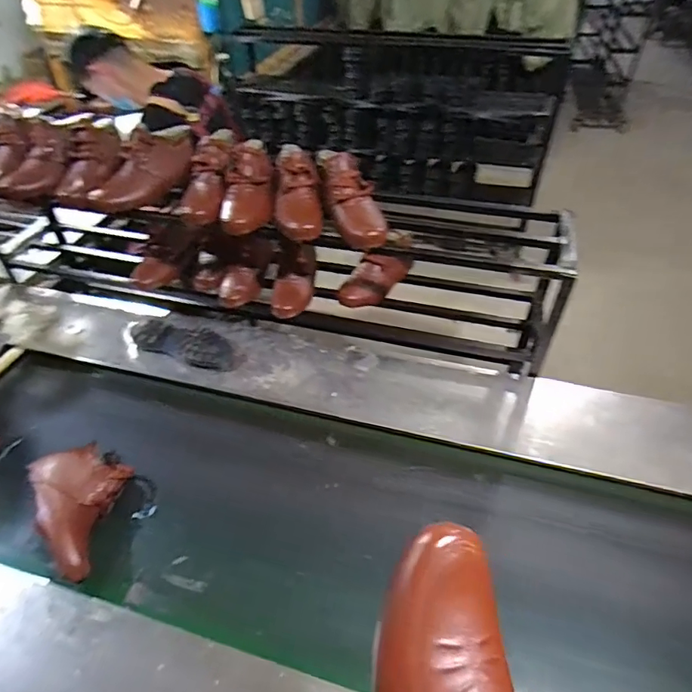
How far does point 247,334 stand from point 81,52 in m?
1.166

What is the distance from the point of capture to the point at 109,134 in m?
1.241

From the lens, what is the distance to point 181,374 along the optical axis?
3.944ft

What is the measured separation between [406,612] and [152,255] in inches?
46.03

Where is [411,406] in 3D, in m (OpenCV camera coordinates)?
(0.150, 0.140, 1.136)

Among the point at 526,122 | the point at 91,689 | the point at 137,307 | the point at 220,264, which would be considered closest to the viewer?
the point at 91,689

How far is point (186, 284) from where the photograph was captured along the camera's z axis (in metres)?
1.318

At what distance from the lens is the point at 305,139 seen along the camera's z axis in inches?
101.19

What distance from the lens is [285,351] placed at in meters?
1.235

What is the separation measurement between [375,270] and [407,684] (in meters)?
1.012

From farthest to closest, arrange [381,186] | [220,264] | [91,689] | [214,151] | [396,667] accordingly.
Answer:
[381,186] → [220,264] → [214,151] → [91,689] → [396,667]

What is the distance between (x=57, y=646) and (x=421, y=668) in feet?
2.488

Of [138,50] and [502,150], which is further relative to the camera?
[502,150]

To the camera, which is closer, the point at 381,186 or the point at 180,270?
the point at 180,270

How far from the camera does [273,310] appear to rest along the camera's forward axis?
48.52 inches

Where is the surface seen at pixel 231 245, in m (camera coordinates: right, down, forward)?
(-0.299, -0.263, 1.289)

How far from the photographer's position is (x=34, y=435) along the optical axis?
108.6cm

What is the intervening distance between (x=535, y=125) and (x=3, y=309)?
231.5cm

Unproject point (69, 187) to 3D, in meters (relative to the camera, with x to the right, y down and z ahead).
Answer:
(-0.651, -0.373, 1.165)

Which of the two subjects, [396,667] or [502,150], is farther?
[502,150]

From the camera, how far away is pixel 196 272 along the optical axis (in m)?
1.314

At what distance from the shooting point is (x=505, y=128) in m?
2.485

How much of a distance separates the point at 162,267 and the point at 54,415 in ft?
1.480
